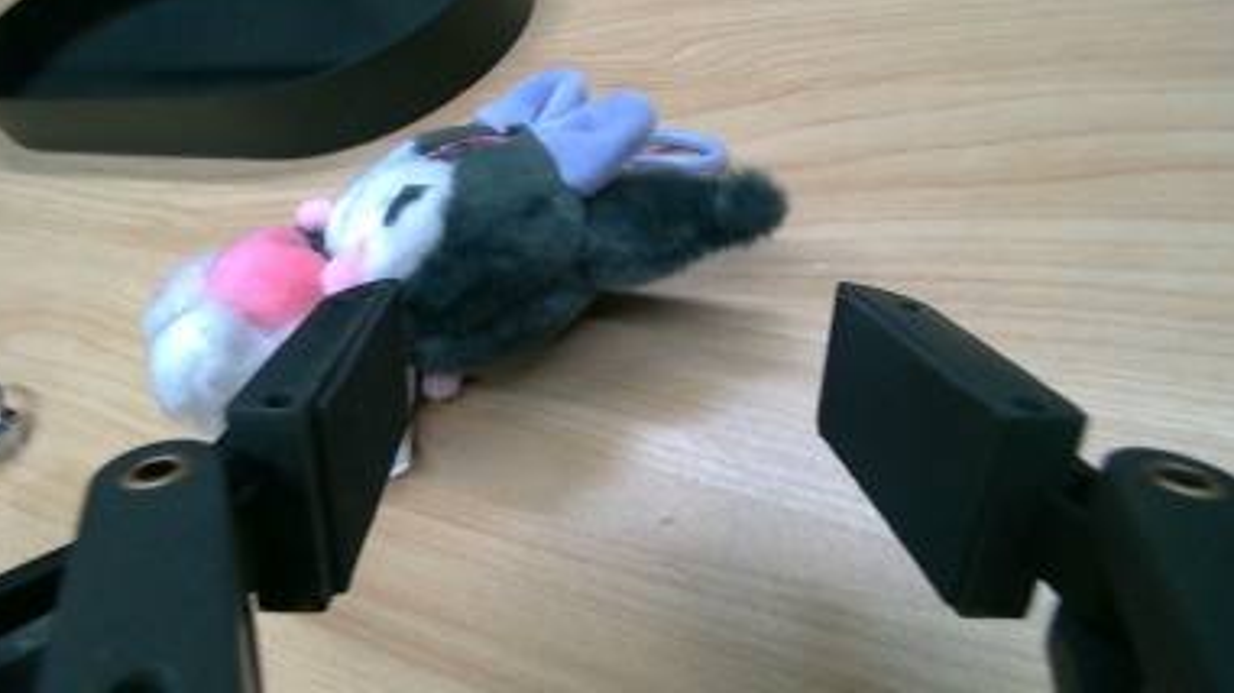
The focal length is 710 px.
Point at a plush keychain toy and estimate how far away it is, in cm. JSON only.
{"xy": [555, 202], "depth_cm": 14.5}
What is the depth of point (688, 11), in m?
0.25
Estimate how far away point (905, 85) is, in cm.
19.8
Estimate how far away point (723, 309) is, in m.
0.17
